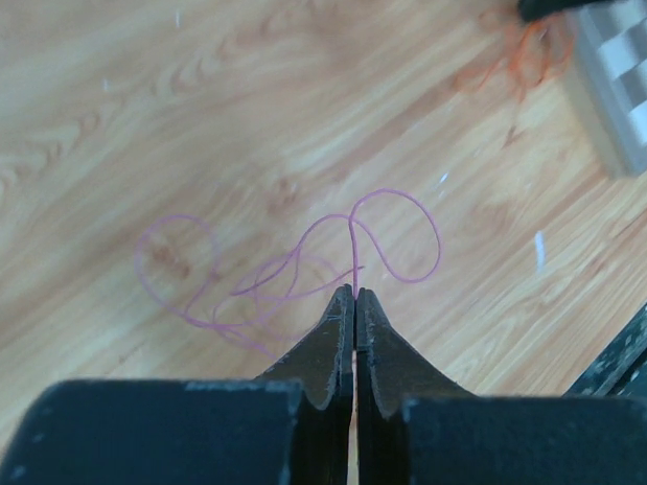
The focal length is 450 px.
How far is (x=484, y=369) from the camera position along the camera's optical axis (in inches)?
13.86

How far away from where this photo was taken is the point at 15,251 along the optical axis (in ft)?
0.928

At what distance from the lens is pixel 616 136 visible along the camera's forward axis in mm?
365

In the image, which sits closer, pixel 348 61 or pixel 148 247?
pixel 148 247

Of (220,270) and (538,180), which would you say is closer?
(220,270)

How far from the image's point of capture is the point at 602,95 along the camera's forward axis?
0.361 m

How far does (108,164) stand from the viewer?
0.296 metres

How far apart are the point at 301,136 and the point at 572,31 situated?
0.245 metres

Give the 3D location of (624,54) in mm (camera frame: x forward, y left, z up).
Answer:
(367, -260, 162)

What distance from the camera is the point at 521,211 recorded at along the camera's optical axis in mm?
365

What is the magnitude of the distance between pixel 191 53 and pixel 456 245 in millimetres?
235

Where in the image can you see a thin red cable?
(354, 251)

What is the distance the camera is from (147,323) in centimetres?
29.8

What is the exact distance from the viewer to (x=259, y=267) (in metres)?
0.315

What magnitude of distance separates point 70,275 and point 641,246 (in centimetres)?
46.3

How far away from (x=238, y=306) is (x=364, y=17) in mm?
233

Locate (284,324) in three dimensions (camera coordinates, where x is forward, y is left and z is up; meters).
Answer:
(0.318, 0.026, -0.057)

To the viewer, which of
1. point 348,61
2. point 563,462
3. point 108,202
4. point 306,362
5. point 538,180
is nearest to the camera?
point 563,462
